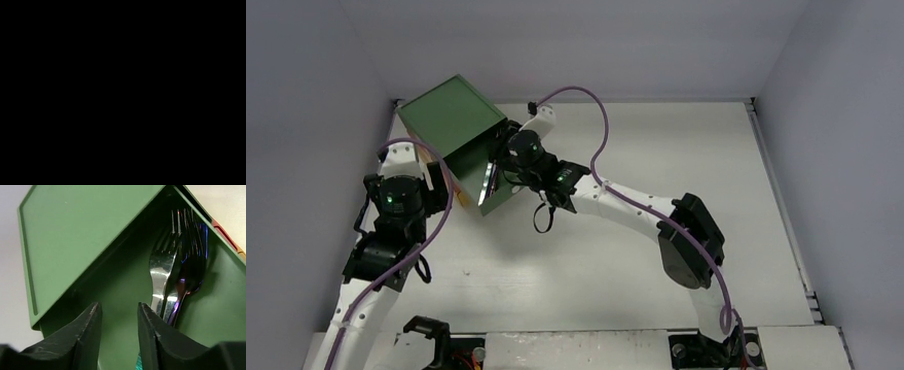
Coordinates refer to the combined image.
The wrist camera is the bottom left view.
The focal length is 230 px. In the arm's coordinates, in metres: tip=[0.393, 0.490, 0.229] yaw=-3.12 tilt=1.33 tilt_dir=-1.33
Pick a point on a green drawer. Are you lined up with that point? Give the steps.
Green drawer: at (236, 306)
Going straight down, the gripper lands at: (172, 322)
Gap right in the picture: about 0.052 m
Gap up in the picture: about 0.006 m
Picture right, in the arm's axes = (cos(yaw), sin(yaw)) = (cos(-3.12), sin(-3.12)) = (-1.000, -0.022)
Picture up, in the arm's axes = (-sin(yaw), cos(yaw)) = (0.022, -1.000)
Move = gap right * picture right + gap up * picture up = 0.052 * (-1.000, -0.022) + 0.006 * (0.022, -1.000) = (-0.052, -0.007) m
Goal = tip + move = (0.393, 0.490) + (-0.052, -0.007) = (0.341, 0.483) m
Length of the move = sqrt((-0.052)^2 + (-0.007)^2) = 0.052 m
Lined up (within 0.02 m)? 0.052 >= 0.02, so no
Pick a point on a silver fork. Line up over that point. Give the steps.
Silver fork: at (161, 262)
Going straight down, the gripper lands at: (172, 322)
Gap right in the picture: about 0.004 m
Gap up in the picture: about 0.050 m
Picture right, in the arm's axes = (cos(yaw), sin(yaw)) = (cos(-3.12), sin(-3.12)) = (-1.000, -0.022)
Picture up, in the arm's axes = (-sin(yaw), cos(yaw)) = (0.022, -1.000)
Move = gap right * picture right + gap up * picture up = 0.004 * (-1.000, -0.022) + 0.050 * (0.022, -1.000) = (-0.003, -0.050) m
Goal = tip + move = (0.393, 0.490) + (-0.003, -0.050) = (0.390, 0.440) m
Length of the move = sqrt((-0.003)^2 + (-0.050)^2) = 0.050 m
Lined up already (within 0.02 m)? 0.050 >= 0.02, so no
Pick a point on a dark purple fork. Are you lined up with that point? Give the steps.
Dark purple fork: at (191, 267)
Going straight down, the gripper lands at: (172, 322)
Gap right in the picture: about 0.025 m
Gap up in the picture: about 0.042 m
Picture right, in the arm's axes = (cos(yaw), sin(yaw)) = (cos(-3.12), sin(-3.12)) = (-1.000, -0.022)
Picture up, in the arm's axes = (-sin(yaw), cos(yaw)) = (0.022, -1.000)
Move = gap right * picture right + gap up * picture up = 0.025 * (-1.000, -0.022) + 0.042 * (0.022, -1.000) = (-0.024, -0.043) m
Goal = tip + move = (0.393, 0.490) + (-0.024, -0.043) = (0.369, 0.447) m
Length of the move = sqrt((-0.024)^2 + (-0.043)^2) = 0.049 m
Lined up (within 0.02 m)? 0.049 >= 0.02, so no
